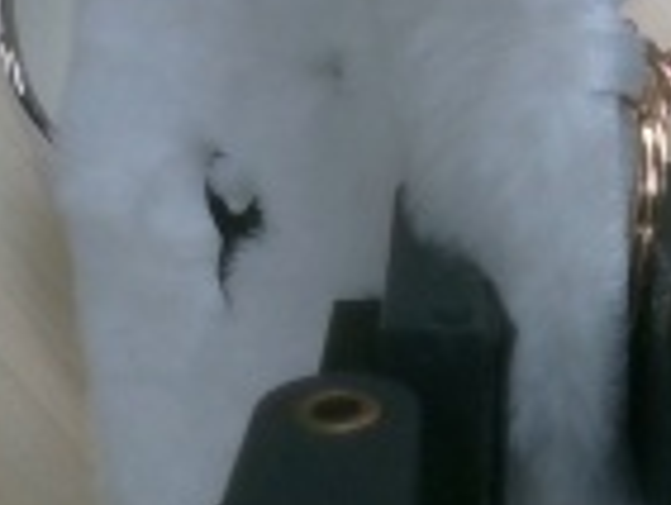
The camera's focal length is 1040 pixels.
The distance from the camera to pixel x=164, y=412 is 158 mm.
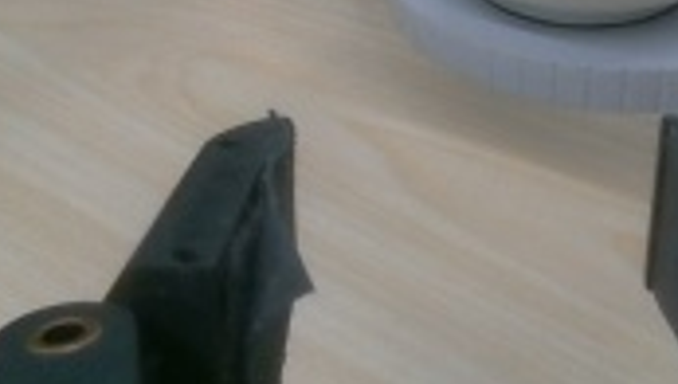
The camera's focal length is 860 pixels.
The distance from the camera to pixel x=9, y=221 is 239 mm.
